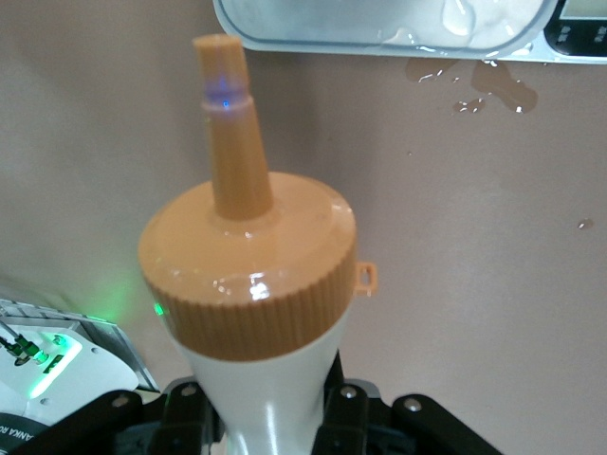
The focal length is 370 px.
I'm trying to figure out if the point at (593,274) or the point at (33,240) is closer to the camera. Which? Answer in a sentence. Comparing how far the point at (593,274) and the point at (33,240) are from the camera, the nearer is the point at (593,274).
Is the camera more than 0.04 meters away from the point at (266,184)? yes
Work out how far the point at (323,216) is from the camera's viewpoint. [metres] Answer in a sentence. The point at (323,216) appears at a camera distance of 0.083 meters.
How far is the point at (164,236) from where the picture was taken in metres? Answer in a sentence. The distance between the lens and the point at (164,236) is 0.078 meters.
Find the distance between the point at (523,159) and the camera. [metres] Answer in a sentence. The point at (523,159) has a depth from the camera of 0.225 meters.
